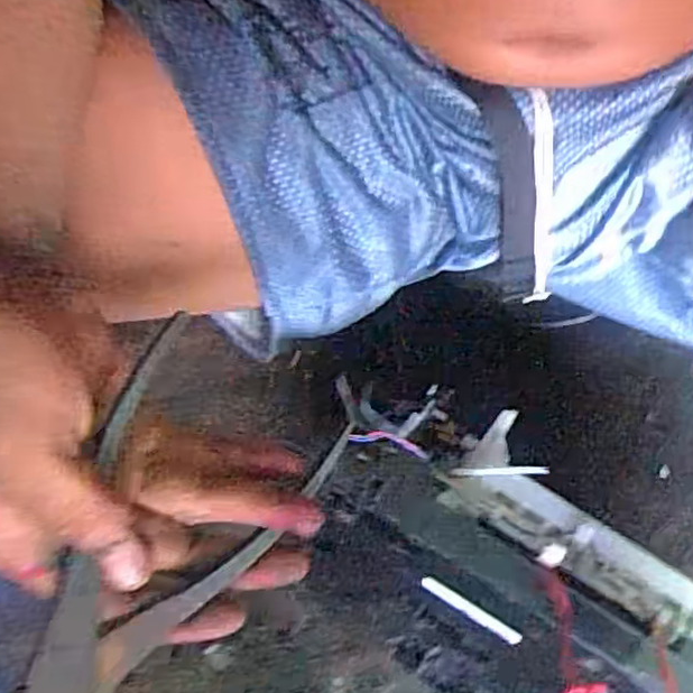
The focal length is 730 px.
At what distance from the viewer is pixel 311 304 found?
483 mm

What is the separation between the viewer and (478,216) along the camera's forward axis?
1.537 feet

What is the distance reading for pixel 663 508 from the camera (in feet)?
2.11

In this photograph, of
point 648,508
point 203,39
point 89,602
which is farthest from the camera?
point 648,508

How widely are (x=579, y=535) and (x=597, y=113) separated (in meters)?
0.24

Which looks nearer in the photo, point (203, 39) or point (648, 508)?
point (203, 39)

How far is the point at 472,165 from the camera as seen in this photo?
441 millimetres

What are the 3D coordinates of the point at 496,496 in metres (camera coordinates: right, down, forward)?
(0.094, 0.091, 0.433)

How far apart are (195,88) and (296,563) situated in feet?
0.77

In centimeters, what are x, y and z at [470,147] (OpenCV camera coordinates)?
(7.6, -11.5, 43.0)

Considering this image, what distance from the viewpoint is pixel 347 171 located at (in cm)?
43.5

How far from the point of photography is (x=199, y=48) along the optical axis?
1.302ft

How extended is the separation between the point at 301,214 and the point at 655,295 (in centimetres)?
25.4

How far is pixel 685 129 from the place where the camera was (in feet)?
1.25

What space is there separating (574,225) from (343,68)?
16.1 cm

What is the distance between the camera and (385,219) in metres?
0.46

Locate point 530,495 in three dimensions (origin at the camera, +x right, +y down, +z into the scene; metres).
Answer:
(0.114, 0.089, 0.427)

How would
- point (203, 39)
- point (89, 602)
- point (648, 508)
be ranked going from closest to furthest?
1. point (89, 602)
2. point (203, 39)
3. point (648, 508)

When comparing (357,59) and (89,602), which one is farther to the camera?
(357,59)

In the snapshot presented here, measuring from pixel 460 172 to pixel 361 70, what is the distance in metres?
0.08

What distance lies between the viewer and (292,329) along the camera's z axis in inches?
19.87

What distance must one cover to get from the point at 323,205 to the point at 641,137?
0.605 ft

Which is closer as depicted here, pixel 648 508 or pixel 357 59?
pixel 357 59
